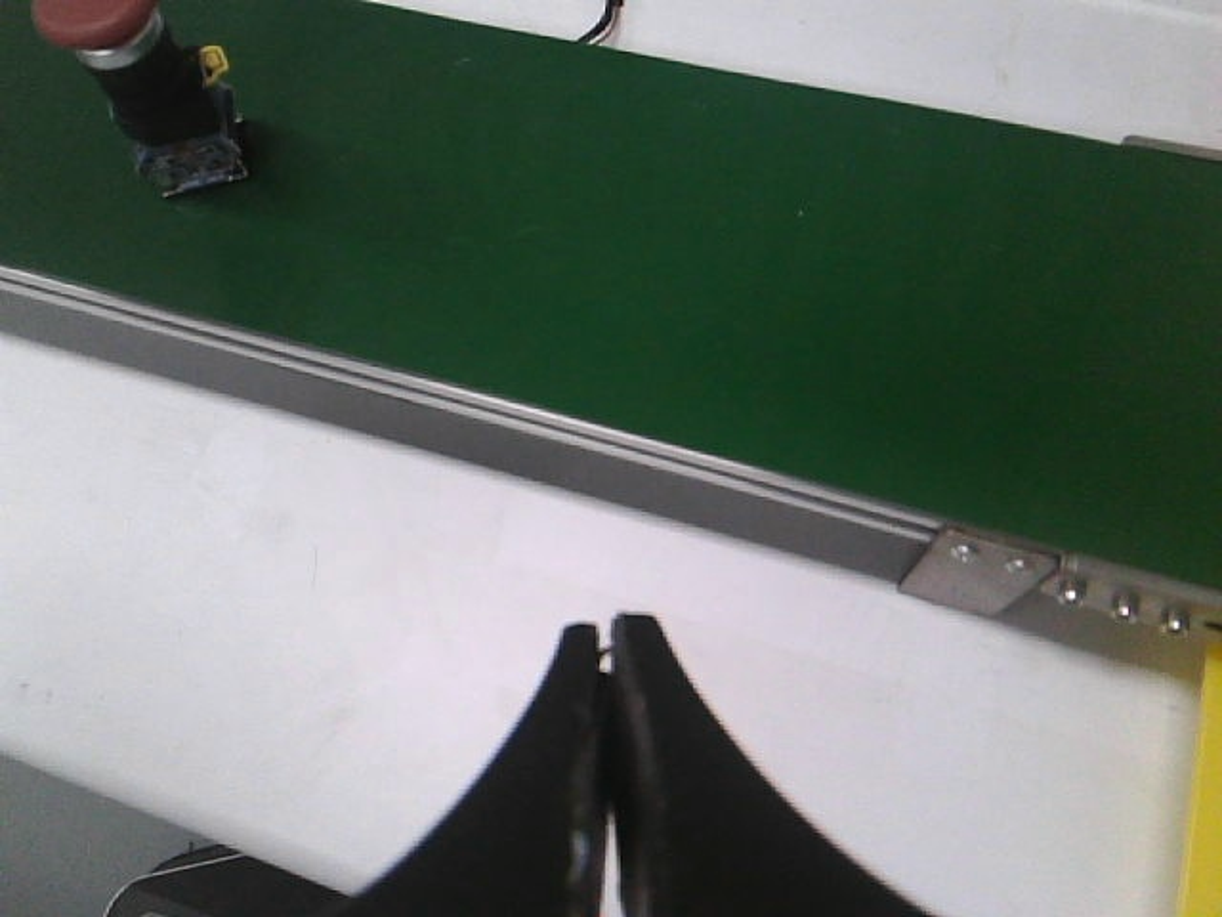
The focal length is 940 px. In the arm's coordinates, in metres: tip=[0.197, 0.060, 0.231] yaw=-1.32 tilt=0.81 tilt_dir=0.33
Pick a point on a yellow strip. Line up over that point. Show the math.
Yellow strip: at (1203, 854)
Spot straight below the gripper: (674, 798)
Error right in the image ~ 0.150 m
Error up in the image ~ -0.015 m
Image right, in the arm's axes = (cos(yaw), sin(yaw)) = (cos(-1.32), sin(-1.32)) = (0.248, -0.969)
Image up, in the arm's axes = (-sin(yaw), cos(yaw)) = (0.969, 0.248)
Move = error right * image right + error up * image up = 0.150 * (0.248, -0.969) + (-0.015) * (0.969, 0.248) = (0.023, -0.149) m
Target = tip + move = (0.197, 0.060) + (0.023, -0.149) = (0.220, -0.089) m
Length of the move = sqrt(0.023**2 + (-0.149)**2) = 0.151 m
Already lined up (within 0.02 m)? 0.151 >= 0.02, so no
